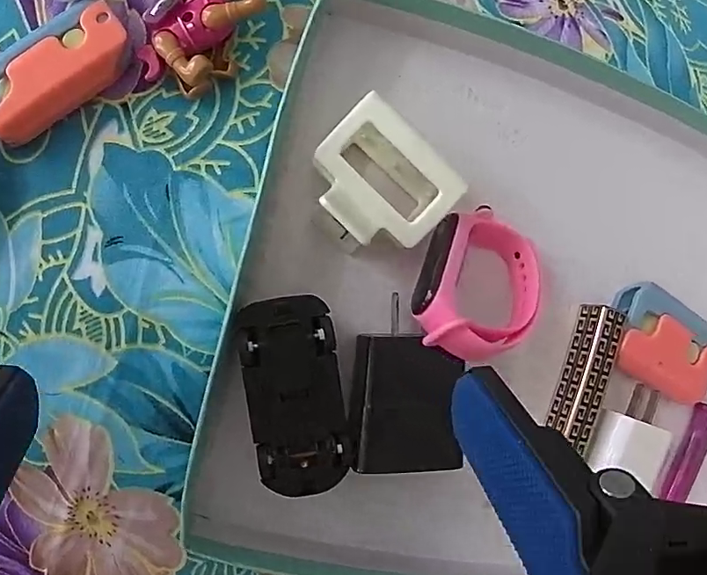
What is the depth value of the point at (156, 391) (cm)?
It's about 20.4 cm away.
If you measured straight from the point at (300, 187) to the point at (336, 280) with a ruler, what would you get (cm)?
Estimated: 4.0 cm.
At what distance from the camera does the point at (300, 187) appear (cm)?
Roughly 21.3 cm.
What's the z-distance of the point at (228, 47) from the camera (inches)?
That's 8.1 in.
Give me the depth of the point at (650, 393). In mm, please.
Close to 234 mm.
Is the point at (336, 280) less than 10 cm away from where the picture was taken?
no
